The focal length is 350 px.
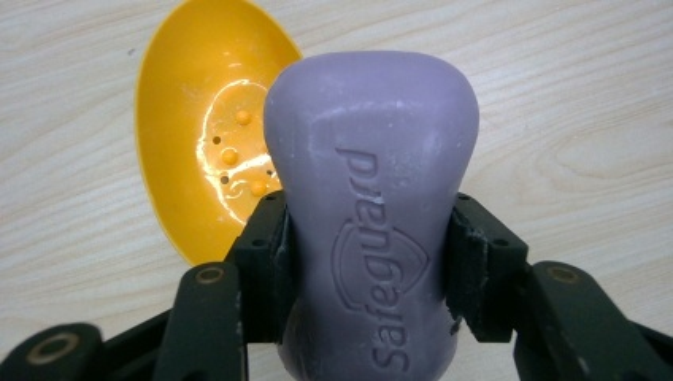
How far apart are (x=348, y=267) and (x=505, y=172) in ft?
0.503

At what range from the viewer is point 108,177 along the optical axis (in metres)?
0.192

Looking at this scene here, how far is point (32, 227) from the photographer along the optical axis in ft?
0.617

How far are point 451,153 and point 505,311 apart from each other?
3.6 centimetres

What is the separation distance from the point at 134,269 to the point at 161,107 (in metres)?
0.093

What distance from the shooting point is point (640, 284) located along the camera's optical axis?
0.190 meters

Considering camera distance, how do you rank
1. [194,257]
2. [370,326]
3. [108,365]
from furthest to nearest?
[194,257], [370,326], [108,365]

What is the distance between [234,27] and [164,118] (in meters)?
0.052

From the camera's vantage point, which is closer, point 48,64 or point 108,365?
point 108,365

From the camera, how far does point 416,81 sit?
7.4cm

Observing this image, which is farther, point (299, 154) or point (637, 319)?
point (637, 319)

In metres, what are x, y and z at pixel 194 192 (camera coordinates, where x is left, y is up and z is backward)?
(0.065, -0.001, -0.157)

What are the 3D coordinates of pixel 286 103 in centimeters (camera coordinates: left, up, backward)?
(1.1, 1.9, -7.5)

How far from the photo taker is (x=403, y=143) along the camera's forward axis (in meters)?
0.072

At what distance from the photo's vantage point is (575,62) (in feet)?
0.677

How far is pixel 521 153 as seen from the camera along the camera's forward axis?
19.8 centimetres

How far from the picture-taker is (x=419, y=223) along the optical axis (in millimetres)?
78

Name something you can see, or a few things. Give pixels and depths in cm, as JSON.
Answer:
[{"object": "yellow oval soap dish", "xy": [197, 135], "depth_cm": 16.7}]
